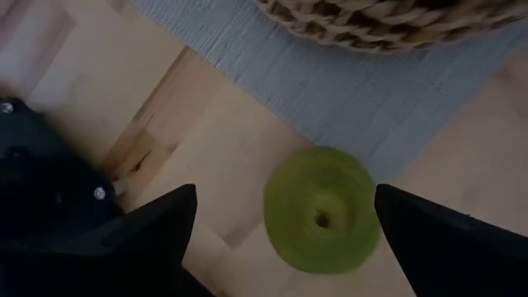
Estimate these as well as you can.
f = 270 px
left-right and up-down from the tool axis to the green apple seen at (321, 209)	right by 0.030 m and down by 0.052 m
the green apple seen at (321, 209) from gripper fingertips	0.094 m
